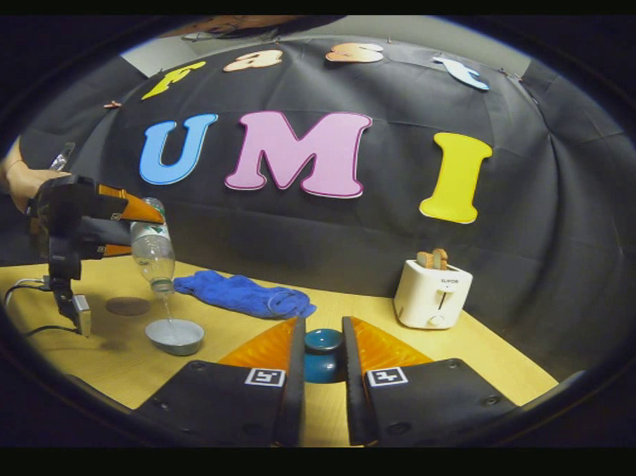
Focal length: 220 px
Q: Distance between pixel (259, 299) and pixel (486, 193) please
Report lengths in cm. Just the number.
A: 69.3
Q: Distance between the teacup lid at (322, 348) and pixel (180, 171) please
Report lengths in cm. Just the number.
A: 74.7
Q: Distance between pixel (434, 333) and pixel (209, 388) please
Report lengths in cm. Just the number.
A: 45.9
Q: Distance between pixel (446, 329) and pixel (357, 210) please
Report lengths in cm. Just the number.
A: 40.8
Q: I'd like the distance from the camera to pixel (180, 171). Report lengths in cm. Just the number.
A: 57.4
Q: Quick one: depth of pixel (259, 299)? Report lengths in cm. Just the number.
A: 42.8
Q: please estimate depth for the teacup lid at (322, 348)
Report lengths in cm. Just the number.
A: 10.5
